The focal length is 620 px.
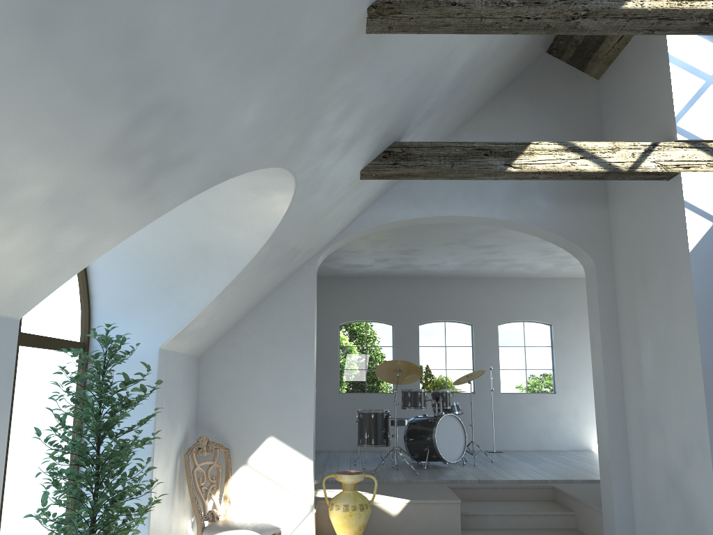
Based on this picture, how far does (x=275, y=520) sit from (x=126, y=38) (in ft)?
14.8

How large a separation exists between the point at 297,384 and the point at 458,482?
2.69 m

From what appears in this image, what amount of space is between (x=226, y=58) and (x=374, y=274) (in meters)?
8.52

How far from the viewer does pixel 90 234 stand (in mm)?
2387

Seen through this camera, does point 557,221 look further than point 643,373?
Yes

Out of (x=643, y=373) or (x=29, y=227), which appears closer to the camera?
(x=29, y=227)

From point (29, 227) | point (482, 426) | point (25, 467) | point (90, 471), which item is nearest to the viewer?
point (29, 227)

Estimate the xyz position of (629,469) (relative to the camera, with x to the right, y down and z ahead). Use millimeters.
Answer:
(2366, 1751, 5345)

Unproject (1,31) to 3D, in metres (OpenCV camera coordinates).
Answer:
(-0.80, -0.53, 1.38)

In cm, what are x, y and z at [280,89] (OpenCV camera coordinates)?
(-32, -75, 259)

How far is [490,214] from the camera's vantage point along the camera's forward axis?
577cm

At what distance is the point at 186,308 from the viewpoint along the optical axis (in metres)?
4.37

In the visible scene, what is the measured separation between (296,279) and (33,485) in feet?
8.82

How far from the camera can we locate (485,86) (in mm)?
5321

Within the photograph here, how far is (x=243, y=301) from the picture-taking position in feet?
16.6

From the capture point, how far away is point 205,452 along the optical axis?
5068 millimetres

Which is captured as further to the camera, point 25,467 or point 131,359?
point 131,359

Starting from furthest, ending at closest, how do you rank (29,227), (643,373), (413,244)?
1. (413,244)
2. (643,373)
3. (29,227)

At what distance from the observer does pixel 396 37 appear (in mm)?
3062

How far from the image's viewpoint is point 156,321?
4.37m

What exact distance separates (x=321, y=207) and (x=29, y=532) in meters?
2.74

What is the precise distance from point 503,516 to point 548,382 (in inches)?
192

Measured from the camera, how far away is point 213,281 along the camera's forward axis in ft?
14.2
